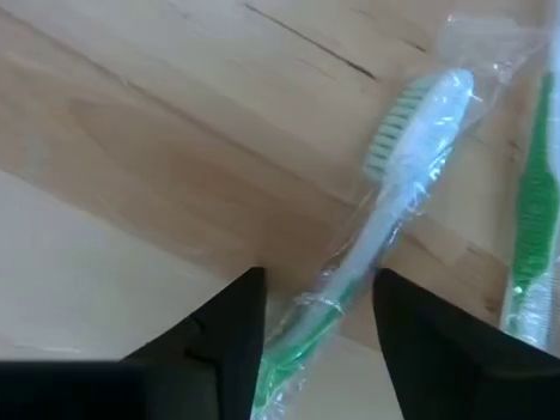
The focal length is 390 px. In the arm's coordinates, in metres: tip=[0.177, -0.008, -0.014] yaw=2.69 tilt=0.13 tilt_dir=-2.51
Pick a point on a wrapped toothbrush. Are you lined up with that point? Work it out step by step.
Wrapped toothbrush: at (379, 227)
Spot straight below the gripper: (319, 282)
Offset right in the image ~ 0.016 m
Offset up in the image ~ 0.015 m
Image right, in the arm's axes = (cos(yaw), sin(yaw)) = (cos(2.69), sin(2.69)) = (-0.900, 0.436)
Image up, in the arm's axes = (-sin(yaw), cos(yaw)) = (-0.436, -0.900)
Move = offset right * image right + offset up * image up = 0.016 * (-0.900, 0.436) + 0.015 * (-0.436, -0.900) = (-0.021, -0.007) m
Goal = tip + move = (0.177, -0.008) + (-0.021, -0.007) = (0.156, -0.015) m
Length of the move = sqrt((-0.021)**2 + (-0.007)**2) = 0.022 m
Lined up (within 0.02 m)? 0.022 >= 0.02, so no
